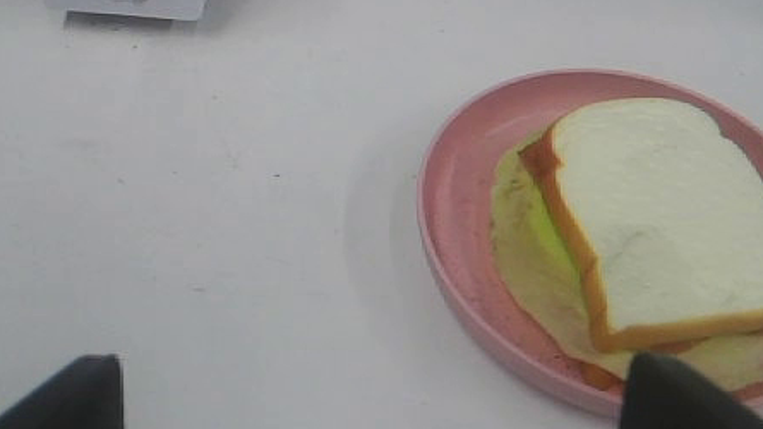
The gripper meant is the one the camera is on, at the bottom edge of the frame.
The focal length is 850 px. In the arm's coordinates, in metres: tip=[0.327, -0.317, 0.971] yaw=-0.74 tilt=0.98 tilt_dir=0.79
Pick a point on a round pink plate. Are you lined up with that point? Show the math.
Round pink plate: pixel (453, 182)
Where the gripper would land if lowered straight down: below the picture
Gap right in the picture ≈ 0.063 m
Gap up in the picture ≈ 0.220 m
Picture right, in the arm's axes = (cos(yaw), sin(yaw)) = (cos(-0.74), sin(-0.74)) = (0.738, -0.674)
Picture up, in the arm's axes = (-sin(yaw), cos(yaw)) = (0.674, 0.738)
Move = gap right · picture right + gap up · picture up = 0.063 · (0.738, -0.674) + 0.220 · (0.674, 0.738) = (0.195, 0.120) m
Target = tip + move = (0.327, -0.317) + (0.195, 0.120) = (0.522, -0.197) m
Length of the move = √(0.195² + 0.120²) = 0.229 m
Lined up (within 0.02 m)? 0.229 ≥ 0.02, so no
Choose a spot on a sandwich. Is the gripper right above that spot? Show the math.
Sandwich: pixel (676, 229)
Where the gripper would land if lowered straight down: below the picture
Gap right in the picture ≈ 0.156 m
Gap up in the picture ≈ 0.168 m
Picture right, in the arm's axes = (cos(yaw), sin(yaw)) = (cos(-0.74), sin(-0.74)) = (0.738, -0.674)
Picture up, in the arm's axes = (-sin(yaw), cos(yaw)) = (0.674, 0.738)
Move = gap right · picture right + gap up · picture up = 0.156 · (0.738, -0.674) + 0.168 · (0.674, 0.738) = (0.228, 0.019) m
Target = tip + move = (0.327, -0.317) + (0.228, 0.019) = (0.555, -0.298) m
Length of the move = √(0.228² + 0.019²) = 0.229 m
Lined up (within 0.02 m)? 0.229 ≥ 0.02, so no
